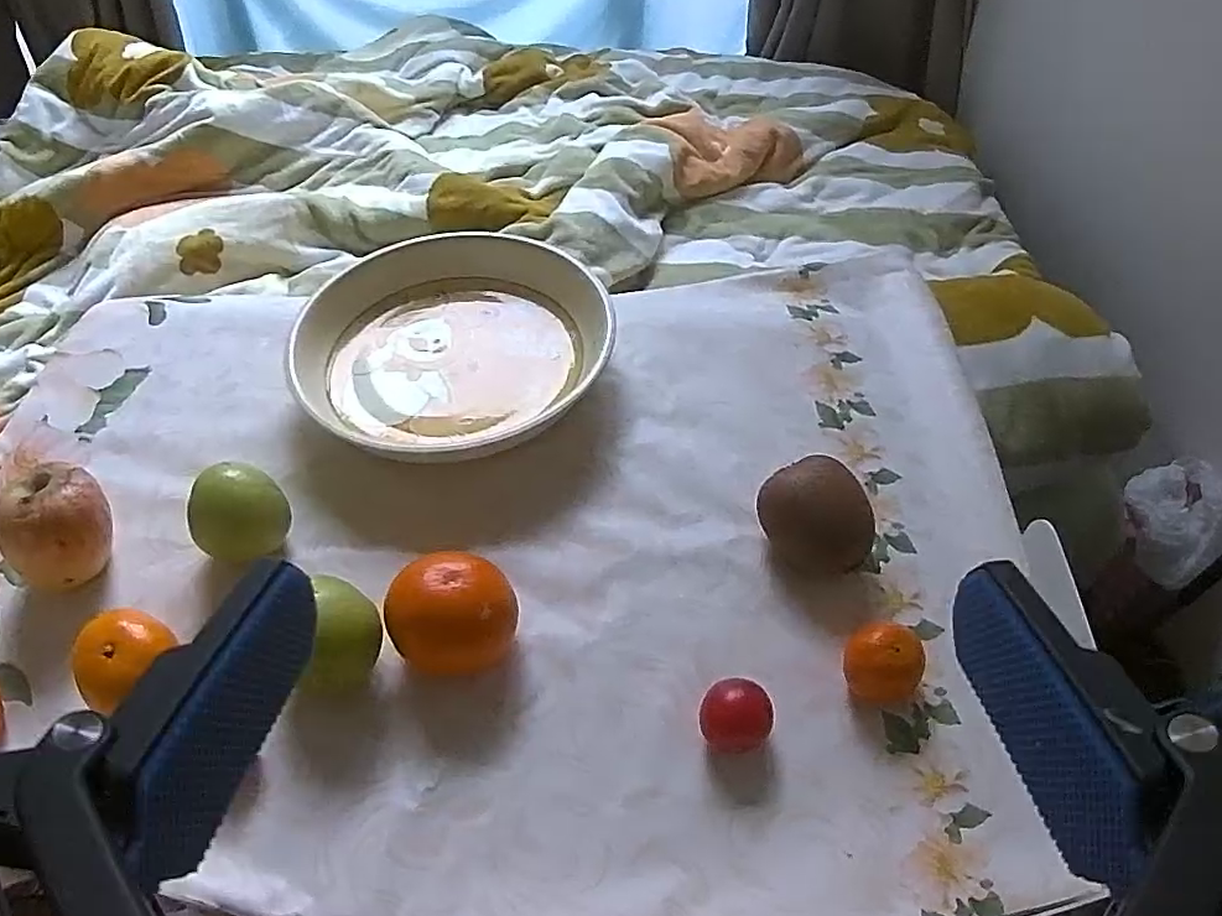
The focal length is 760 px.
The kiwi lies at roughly 347 mm from the camera.
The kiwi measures 52 mm across.
